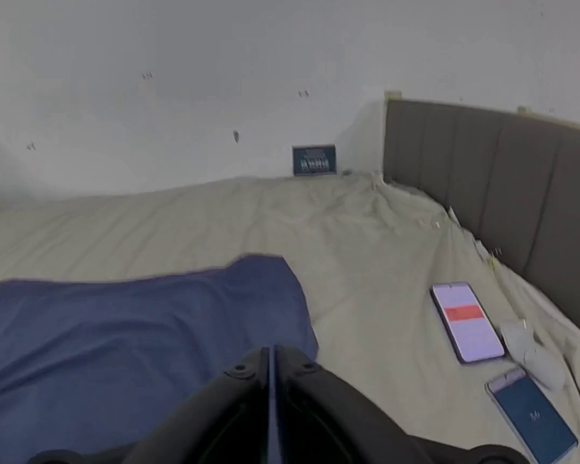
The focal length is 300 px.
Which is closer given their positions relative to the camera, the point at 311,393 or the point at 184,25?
the point at 311,393

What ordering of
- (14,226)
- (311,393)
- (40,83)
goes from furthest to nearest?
(40,83) → (14,226) → (311,393)

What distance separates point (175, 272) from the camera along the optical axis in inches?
22.57

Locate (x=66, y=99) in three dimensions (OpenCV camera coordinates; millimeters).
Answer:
(-938, -546, 966)

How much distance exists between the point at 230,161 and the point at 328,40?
2.043 feet

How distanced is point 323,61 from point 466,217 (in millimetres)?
809

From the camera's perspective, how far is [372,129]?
3.917ft

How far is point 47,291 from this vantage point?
486 millimetres

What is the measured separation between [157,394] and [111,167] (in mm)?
1089

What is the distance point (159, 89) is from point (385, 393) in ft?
3.918

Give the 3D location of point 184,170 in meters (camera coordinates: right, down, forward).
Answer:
(-0.428, -0.250, 1.169)

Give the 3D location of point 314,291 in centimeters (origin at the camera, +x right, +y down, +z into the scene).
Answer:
(4.3, 10.2, 51.6)

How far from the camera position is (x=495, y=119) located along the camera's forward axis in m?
0.506

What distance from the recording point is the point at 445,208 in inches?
28.20

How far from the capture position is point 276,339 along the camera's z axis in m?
0.418

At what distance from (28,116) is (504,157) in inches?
66.84

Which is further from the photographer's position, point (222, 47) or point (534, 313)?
point (222, 47)

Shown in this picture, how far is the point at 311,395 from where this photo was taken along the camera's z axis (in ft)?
0.244

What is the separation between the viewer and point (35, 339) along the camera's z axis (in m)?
0.373

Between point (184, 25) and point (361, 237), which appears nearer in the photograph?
point (361, 237)

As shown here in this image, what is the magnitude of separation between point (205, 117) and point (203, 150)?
0.133m

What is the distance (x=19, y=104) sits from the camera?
922mm

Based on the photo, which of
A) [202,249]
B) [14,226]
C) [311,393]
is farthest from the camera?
[14,226]
